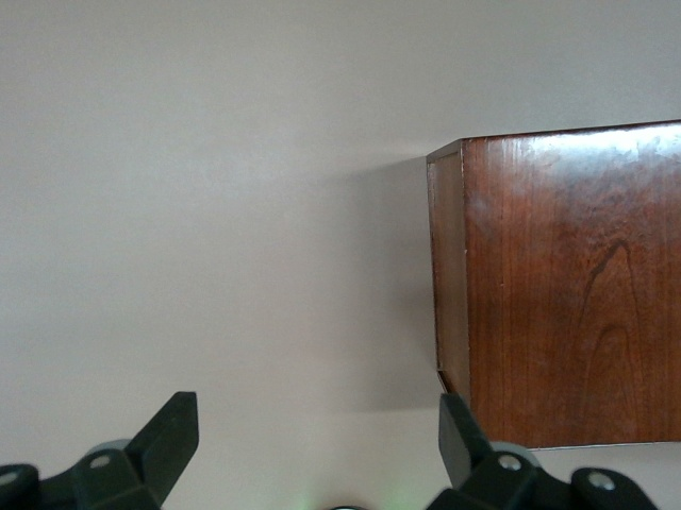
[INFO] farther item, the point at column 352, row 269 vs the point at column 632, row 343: point at column 352, row 269
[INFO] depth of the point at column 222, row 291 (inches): 25.9
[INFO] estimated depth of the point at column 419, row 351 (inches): 26.1
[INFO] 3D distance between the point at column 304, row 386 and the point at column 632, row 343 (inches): 18.1
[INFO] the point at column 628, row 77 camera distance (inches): 23.1
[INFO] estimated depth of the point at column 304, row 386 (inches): 26.7
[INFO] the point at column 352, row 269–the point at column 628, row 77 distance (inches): 19.1
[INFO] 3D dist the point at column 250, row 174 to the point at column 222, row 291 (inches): 7.5
